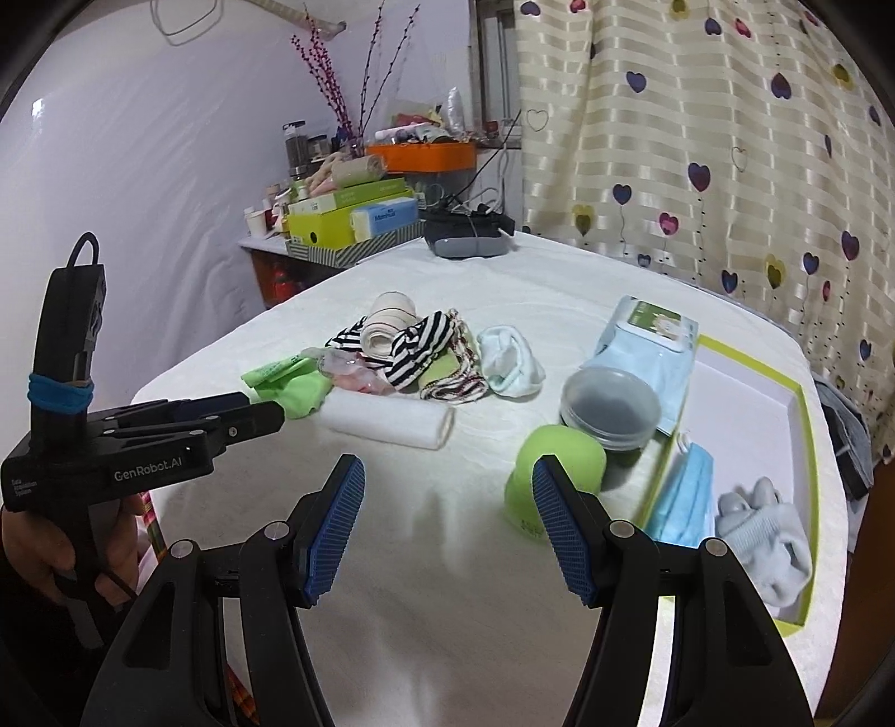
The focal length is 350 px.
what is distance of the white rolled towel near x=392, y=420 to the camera It's 10.0 in away.
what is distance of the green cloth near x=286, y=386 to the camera It's 12.0 in away.
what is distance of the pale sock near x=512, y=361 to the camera It's 10.7 in away.
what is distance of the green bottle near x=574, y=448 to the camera It's 6.9 in away.
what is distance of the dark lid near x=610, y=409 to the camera It's 7.8 in away.
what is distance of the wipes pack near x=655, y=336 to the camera It's 9.4 in away.
